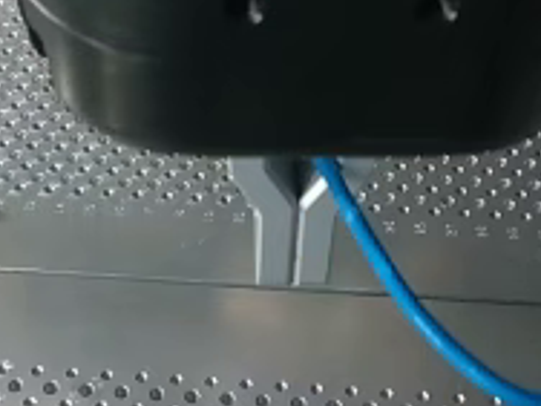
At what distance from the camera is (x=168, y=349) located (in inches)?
19.95

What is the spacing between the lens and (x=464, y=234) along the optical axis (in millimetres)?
578

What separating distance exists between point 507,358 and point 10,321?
0.965 feet

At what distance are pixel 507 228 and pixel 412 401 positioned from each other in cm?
15.1

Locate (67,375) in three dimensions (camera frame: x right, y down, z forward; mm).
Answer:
(-116, 99, 493)

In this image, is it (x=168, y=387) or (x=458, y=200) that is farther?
(x=458, y=200)

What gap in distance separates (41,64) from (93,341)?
258 millimetres

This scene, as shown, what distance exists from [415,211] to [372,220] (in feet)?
0.100

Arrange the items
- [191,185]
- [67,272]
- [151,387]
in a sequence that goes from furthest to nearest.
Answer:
[191,185] → [67,272] → [151,387]

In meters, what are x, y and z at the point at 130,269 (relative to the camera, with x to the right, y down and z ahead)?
(-0.088, 0.042, 0.543)

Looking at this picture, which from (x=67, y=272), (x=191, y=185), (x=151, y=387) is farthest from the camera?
(x=191, y=185)

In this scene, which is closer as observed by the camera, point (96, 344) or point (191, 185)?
point (96, 344)

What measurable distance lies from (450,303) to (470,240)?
5.4cm

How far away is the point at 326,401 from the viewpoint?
19.31 inches

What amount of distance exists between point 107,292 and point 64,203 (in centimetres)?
8.0

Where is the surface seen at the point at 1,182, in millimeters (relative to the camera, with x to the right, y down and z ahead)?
(-182, -14, 585)

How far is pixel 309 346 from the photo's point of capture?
1.686 feet

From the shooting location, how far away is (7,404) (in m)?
0.477

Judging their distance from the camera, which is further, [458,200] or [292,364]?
[458,200]

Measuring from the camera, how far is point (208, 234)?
1.857 feet

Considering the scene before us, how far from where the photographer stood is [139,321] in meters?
0.519

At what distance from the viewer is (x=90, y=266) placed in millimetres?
544

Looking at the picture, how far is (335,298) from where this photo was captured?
53.8 cm
